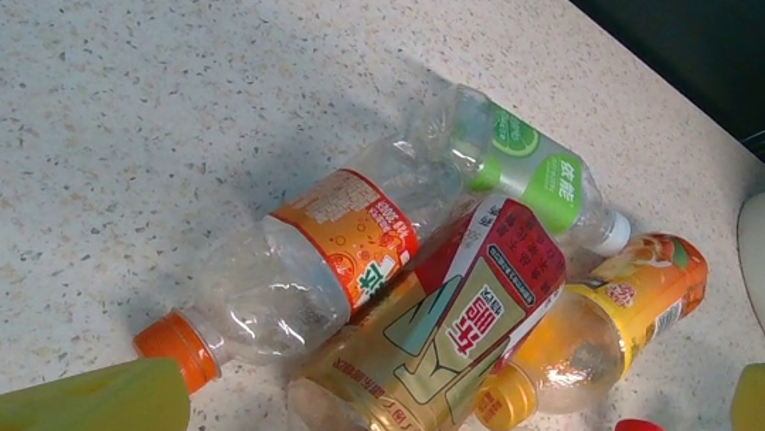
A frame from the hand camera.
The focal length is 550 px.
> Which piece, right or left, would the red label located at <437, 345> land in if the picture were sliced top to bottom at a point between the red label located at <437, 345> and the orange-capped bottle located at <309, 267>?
right
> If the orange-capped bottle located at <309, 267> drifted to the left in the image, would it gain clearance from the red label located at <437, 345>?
yes
